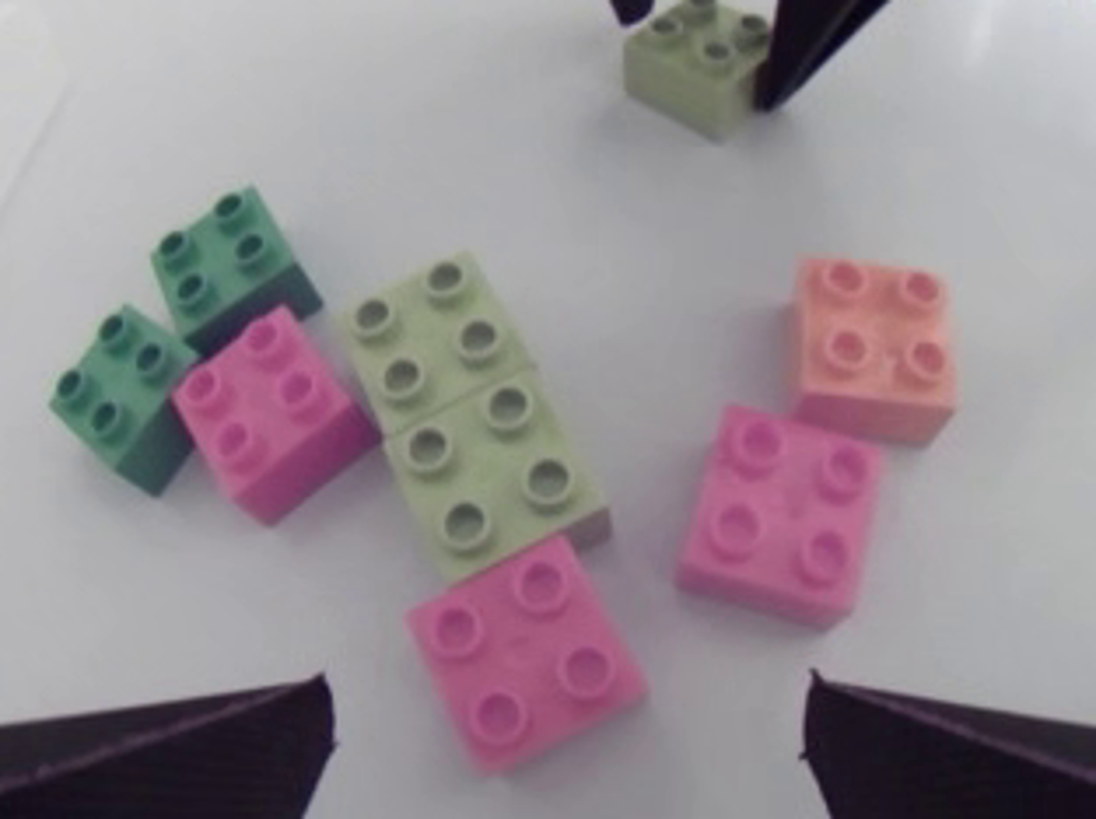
- How wide do my fingers need to spread to hold the pink brick near (533, 670)? Give it in metres. Roughly is fine. Return JSON.
- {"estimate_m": 0.03}
- Which sits further from the lens, the small green brick near (113, 393) or the pink brick near (533, 670)? Return JSON.
- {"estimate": "small green brick"}
- Planning a pinch grasp on the lime-green brick near (495, 481): how wide is it? Give it in metres. Roughly is fine. Return JSON.
- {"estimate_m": 0.03}
